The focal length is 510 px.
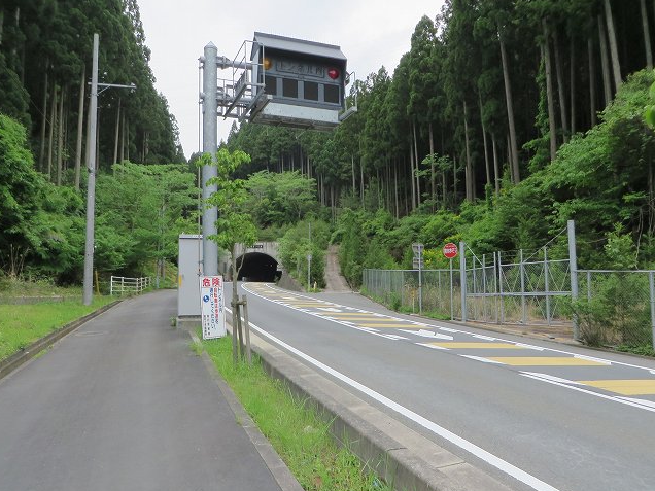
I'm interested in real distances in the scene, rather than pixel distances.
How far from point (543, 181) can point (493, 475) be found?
2148 centimetres

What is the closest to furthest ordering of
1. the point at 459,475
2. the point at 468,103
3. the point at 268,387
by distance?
the point at 459,475 < the point at 268,387 < the point at 468,103

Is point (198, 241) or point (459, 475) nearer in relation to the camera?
point (459, 475)

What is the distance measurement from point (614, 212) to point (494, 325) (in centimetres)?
719

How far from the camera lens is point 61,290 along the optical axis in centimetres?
2453

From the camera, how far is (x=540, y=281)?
15.6 m

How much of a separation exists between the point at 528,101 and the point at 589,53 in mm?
10240

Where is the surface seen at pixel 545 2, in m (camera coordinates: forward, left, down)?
(23.40, -10.01, -11.17)

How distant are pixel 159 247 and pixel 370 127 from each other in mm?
25262

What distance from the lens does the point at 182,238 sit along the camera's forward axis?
45.1 ft

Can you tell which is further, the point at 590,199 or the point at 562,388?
the point at 590,199

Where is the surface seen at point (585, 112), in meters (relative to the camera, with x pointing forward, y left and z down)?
(29.46, -14.93, -7.69)

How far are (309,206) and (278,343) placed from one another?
59.4m

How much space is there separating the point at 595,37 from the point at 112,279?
1193 inches

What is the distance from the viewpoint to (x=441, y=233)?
126 feet

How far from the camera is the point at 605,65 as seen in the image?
74.2 ft

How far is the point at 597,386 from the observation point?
7.47 metres

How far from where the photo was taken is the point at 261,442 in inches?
191

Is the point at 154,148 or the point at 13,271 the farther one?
the point at 154,148

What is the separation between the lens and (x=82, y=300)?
21.6 m

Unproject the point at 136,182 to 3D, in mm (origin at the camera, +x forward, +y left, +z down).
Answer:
(39872, 14854, -4890)

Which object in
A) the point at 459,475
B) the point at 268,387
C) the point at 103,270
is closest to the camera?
the point at 459,475

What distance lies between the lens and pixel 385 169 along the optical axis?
59.2 m
